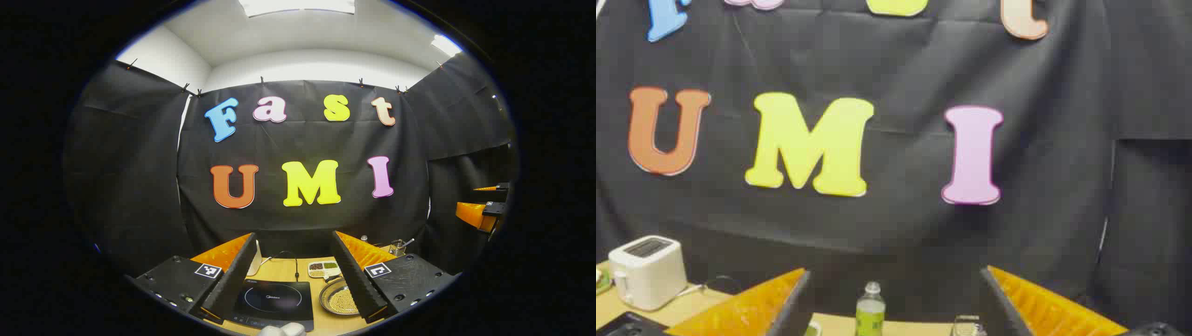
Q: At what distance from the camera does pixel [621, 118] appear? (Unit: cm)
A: approximately 84.9 centimetres
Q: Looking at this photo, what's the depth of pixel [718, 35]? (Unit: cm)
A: approximately 87.8 centimetres
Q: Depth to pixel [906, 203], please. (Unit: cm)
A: approximately 92.0 centimetres
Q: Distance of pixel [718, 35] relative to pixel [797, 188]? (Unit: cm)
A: approximately 62.0 centimetres
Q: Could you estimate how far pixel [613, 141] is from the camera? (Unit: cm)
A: approximately 84.5 centimetres
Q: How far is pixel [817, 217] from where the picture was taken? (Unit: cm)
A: approximately 92.0 centimetres
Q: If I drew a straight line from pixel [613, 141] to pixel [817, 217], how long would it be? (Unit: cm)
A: approximately 81.3 centimetres
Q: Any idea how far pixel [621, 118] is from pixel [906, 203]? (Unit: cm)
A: approximately 103.6 centimetres
